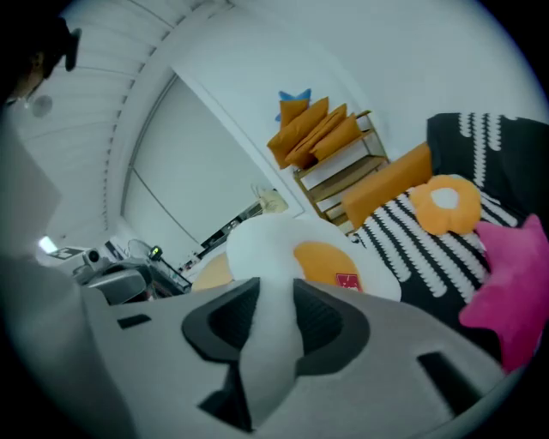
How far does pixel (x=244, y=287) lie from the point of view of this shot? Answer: around 0.086 meters
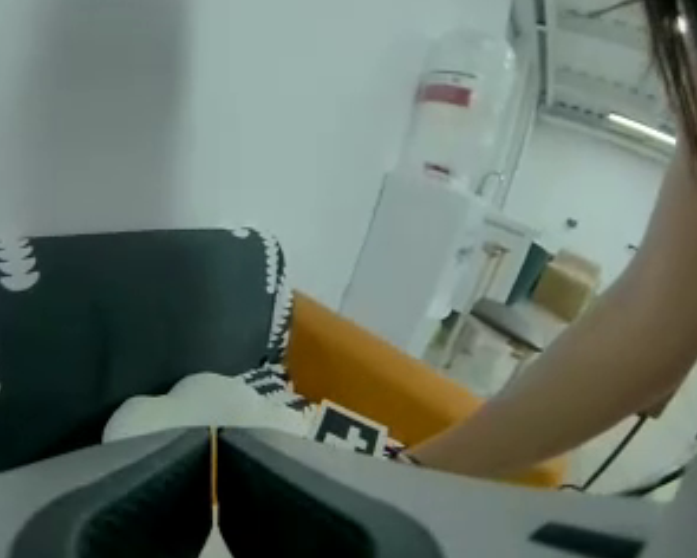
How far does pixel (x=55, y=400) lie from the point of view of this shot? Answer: around 0.336 meters
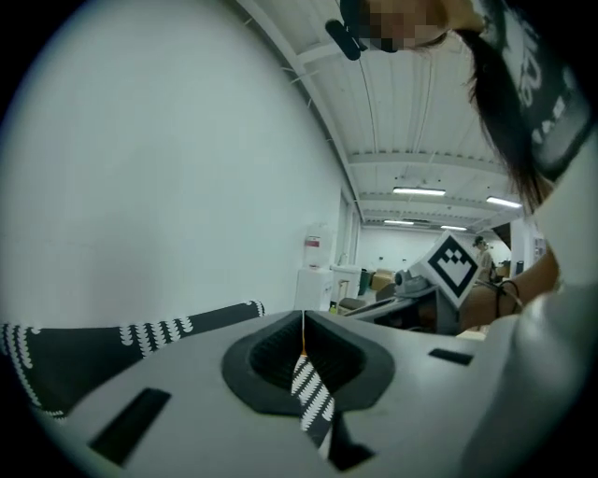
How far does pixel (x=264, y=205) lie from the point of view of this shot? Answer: around 0.955 meters
